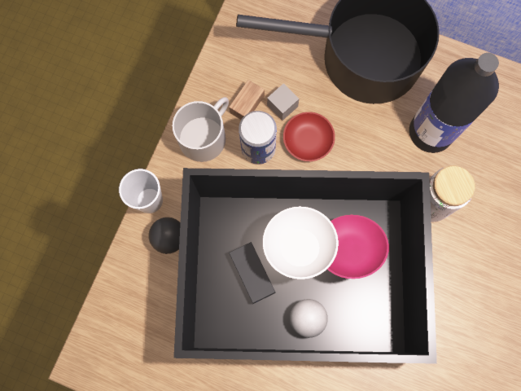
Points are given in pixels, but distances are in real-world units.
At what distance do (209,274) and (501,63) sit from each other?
0.708m

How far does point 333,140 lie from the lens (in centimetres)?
116.8

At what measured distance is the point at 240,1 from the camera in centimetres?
125.8

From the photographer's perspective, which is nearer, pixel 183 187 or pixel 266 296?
pixel 183 187

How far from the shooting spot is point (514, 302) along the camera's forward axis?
1.122m

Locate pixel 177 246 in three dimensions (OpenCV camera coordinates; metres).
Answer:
(-0.149, 0.091, 1.101)

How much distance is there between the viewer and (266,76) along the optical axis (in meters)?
1.222

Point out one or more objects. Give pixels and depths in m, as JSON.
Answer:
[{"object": "cup", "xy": [141, 191], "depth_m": 1.164}, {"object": "can", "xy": [257, 137], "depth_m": 1.066}]

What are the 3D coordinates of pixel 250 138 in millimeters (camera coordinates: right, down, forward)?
(-18, -99, 1066)

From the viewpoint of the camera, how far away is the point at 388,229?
3.773 feet

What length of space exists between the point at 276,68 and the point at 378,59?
0.202m

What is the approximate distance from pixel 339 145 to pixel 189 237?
36.4 cm

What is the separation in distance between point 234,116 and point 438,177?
1.341 ft

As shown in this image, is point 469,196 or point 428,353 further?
point 469,196

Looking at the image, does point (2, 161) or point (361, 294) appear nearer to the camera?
point (361, 294)

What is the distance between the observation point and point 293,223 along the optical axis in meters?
1.059

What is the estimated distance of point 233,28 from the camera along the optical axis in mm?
1245

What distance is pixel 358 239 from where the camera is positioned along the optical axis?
1.078m
